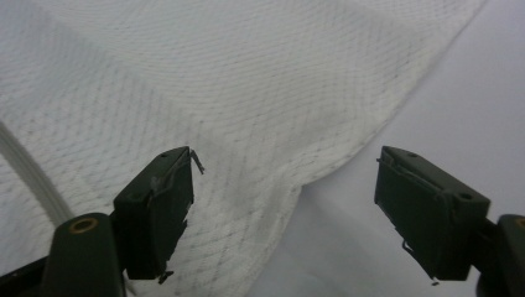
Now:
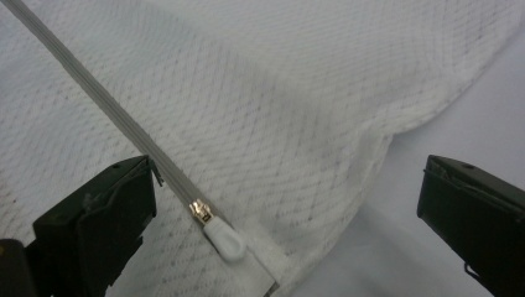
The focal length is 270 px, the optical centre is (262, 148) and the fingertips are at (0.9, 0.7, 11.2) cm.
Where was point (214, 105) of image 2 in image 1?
[127, 145]
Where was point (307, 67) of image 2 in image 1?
[227, 105]
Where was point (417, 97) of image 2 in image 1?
[333, 139]
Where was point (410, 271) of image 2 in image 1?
out of view
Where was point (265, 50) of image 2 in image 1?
[187, 82]
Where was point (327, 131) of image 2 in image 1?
[241, 178]
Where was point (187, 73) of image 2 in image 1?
[98, 108]
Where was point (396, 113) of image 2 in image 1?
[311, 157]
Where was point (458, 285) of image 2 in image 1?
out of view
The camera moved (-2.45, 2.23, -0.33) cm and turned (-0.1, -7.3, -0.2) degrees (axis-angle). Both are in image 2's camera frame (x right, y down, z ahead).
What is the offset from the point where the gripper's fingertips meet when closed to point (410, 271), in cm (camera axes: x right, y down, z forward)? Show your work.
In image 1: out of view, so can't triangulate
Depth by eye ≈ 12.2 cm
Right of the camera = (x - centre x) × depth / focal length = (410 - 262) × 12.2 / 270 = 6.7 cm
Down from the camera = (y - centre y) × depth / focal length = (271 - 148) × 12.2 / 270 = 5.6 cm
Offset = (right, down, depth) - fingertips = (6.7, 5.6, 12.2) - (0.9, 0.7, 11.2) = (5.8, 4.9, 1.0) cm
Between the fingers? no
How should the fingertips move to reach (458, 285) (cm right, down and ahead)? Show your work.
In image 1: out of view, so can't triangulate
Depth by eye ≈ 11.8 cm
Right of the camera ≈ 8.7 cm
Down from the camera ≈ 6.1 cm
Offset = (right, down, depth) - fingertips = (8.7, 6.1, 11.8) - (0.9, 0.7, 11.2) = (7.8, 5.4, 0.6) cm
Between the fingers? no
